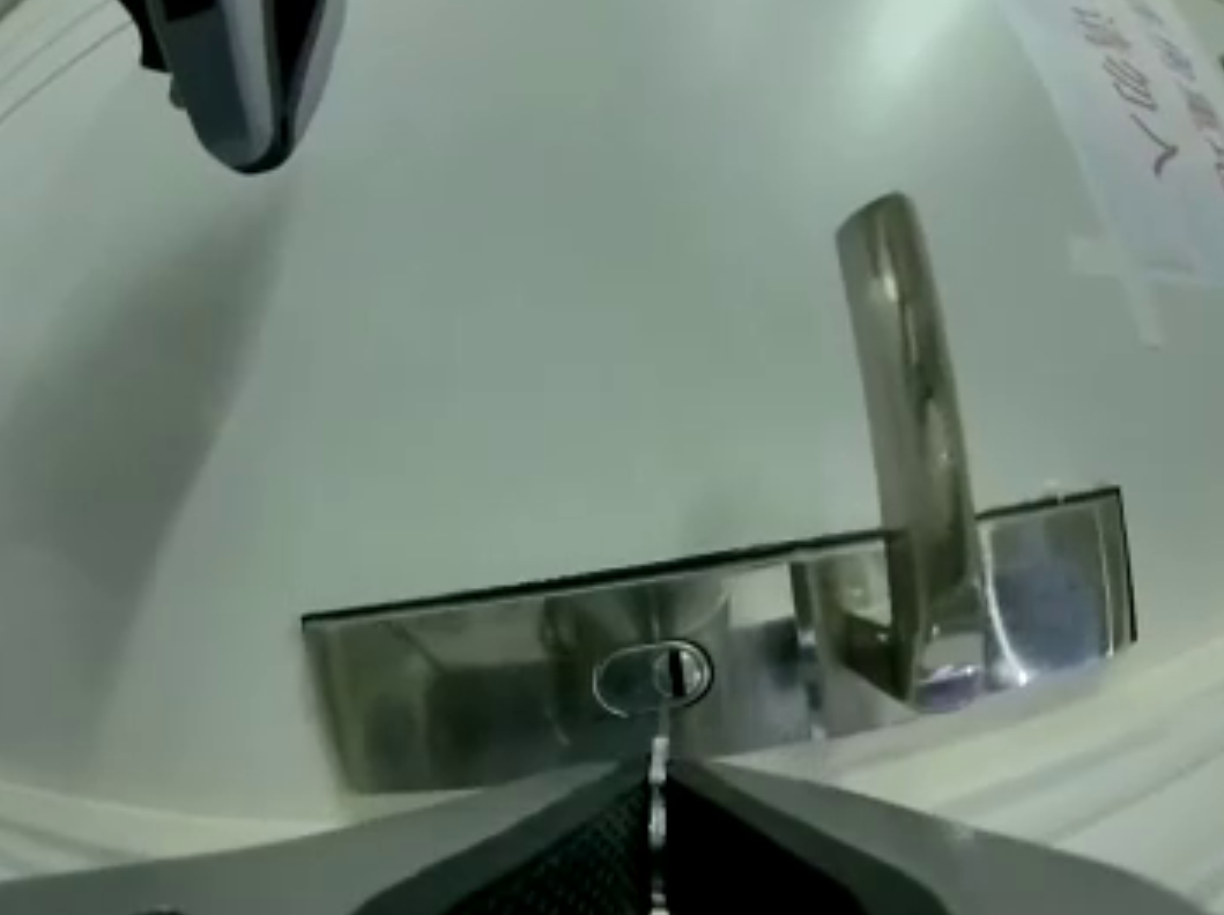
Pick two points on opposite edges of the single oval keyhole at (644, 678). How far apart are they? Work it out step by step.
Real size ≈ 3.9 cm
Opposite edges: (593, 690), (708, 664)
Size in pixels = sqrt((708 - 593)^2 + (690 - 664)^2) = 118 px
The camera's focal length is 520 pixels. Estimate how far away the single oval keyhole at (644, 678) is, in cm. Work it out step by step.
Distance from the camera = focal length * real size / size in pixels = 520 * 3.9 / 118 = 17.2 cm
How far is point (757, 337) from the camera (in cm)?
18.3
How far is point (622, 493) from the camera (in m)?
0.180
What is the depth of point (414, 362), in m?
0.182
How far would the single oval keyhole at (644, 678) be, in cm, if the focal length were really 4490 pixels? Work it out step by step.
Distance from the camera = focal length * real size / size in pixels = 4490 * 3.9 / 118 = 148.4 cm
